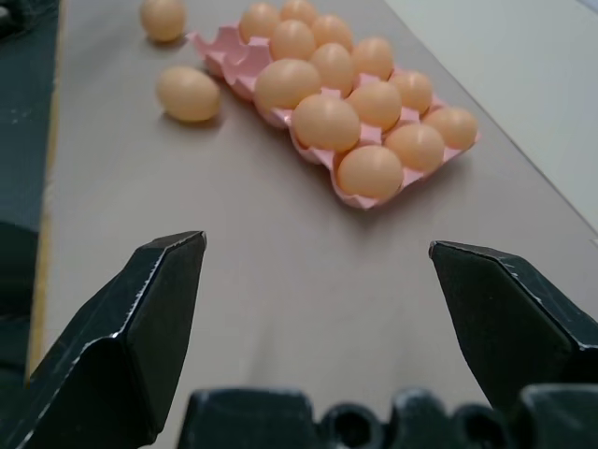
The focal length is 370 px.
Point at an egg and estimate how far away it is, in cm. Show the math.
Position in the image: (188, 94)
Opposite edges: (157, 94), (219, 94)
Apparent size = 219 − 157 = 62 px
Physical size ≈ 4.5 cm
Distance from the camera = focal length × physical size / apparent size = 370 × 4.5 / 62 = 26.9 cm
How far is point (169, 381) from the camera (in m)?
0.072
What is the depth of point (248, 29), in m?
0.326
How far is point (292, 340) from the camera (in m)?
0.194
